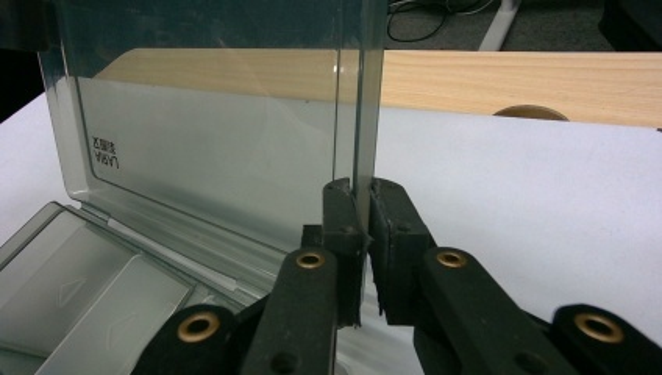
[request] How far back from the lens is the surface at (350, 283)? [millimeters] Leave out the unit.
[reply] 78
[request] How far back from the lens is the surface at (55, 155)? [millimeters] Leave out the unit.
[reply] 322
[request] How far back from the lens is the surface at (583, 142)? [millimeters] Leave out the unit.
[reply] 164
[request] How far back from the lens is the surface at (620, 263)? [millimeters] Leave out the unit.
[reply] 129
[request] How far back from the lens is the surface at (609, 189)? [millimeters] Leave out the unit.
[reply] 147
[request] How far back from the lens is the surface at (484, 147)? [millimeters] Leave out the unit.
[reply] 181
